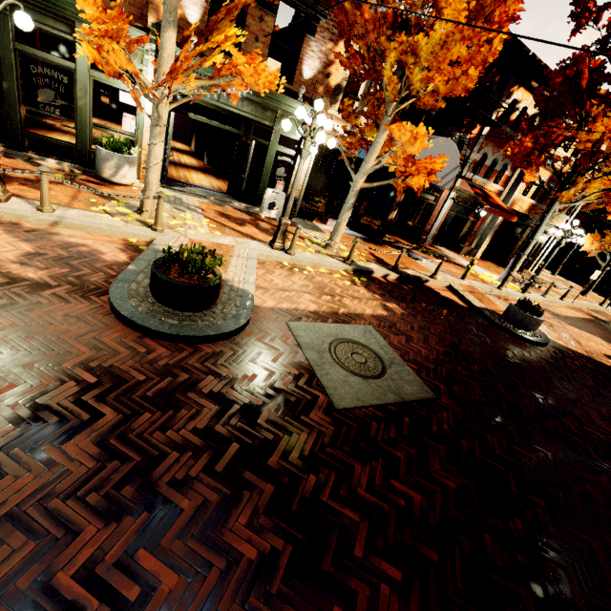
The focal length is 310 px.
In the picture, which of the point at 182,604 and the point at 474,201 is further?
the point at 474,201

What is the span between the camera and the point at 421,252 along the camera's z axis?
607 inches

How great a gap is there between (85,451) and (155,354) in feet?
4.58

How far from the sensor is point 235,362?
4.29m

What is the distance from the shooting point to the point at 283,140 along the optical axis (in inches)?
979

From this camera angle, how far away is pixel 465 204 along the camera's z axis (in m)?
17.9

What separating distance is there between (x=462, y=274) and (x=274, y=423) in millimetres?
11940

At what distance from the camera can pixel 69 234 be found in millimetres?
5867

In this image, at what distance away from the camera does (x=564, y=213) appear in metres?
20.9

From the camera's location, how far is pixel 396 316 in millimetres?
7582

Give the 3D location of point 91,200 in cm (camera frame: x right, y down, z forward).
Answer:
(-510, -251, 727)

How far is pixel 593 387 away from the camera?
777 centimetres

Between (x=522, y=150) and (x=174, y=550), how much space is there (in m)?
15.4

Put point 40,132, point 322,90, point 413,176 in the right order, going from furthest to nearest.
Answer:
point 40,132
point 322,90
point 413,176

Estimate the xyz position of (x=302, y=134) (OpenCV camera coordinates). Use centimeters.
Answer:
(-8, -407, 726)

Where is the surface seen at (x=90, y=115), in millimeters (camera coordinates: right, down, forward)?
(-6094, -5365, 8648)

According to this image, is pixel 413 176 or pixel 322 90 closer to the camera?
pixel 413 176

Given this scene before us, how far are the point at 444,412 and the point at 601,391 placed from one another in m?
5.98

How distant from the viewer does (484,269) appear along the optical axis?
17141 millimetres

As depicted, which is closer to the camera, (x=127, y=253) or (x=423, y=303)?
(x=127, y=253)

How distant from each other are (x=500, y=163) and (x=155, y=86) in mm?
18440

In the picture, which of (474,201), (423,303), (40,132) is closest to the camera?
(423,303)

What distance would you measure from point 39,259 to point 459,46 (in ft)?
30.5
